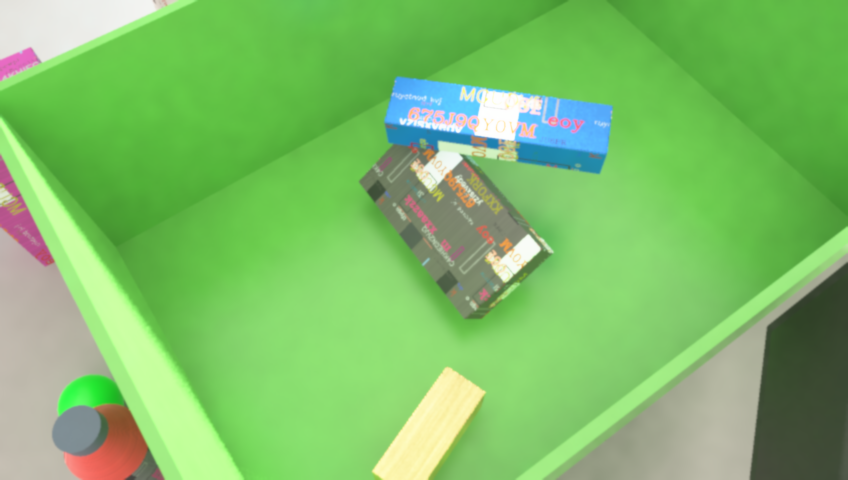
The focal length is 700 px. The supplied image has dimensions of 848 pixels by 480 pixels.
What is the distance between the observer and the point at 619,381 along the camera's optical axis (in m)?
0.591

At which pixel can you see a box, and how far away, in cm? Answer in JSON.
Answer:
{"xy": [456, 225], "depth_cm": 59.7}

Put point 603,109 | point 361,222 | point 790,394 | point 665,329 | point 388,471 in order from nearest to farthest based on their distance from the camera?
point 790,394
point 388,471
point 603,109
point 665,329
point 361,222

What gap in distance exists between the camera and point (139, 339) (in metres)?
0.469

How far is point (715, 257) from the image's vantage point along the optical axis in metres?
0.645

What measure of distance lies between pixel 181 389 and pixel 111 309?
0.107 meters

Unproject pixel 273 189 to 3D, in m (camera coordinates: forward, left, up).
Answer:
(0.677, 0.146, 0.049)

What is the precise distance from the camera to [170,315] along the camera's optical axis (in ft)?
2.025

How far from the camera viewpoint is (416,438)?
521mm

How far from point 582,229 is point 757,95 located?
22.1 cm

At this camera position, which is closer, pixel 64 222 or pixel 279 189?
pixel 64 222

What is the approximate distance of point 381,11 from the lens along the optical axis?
62.0 cm

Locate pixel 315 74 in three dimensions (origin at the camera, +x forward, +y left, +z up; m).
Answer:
(0.631, 0.098, 0.150)

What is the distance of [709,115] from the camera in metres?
0.720

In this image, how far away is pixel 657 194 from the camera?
0.676 metres

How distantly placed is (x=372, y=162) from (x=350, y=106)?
0.202ft

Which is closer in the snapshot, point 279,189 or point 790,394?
point 790,394

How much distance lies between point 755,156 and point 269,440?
21.05 inches
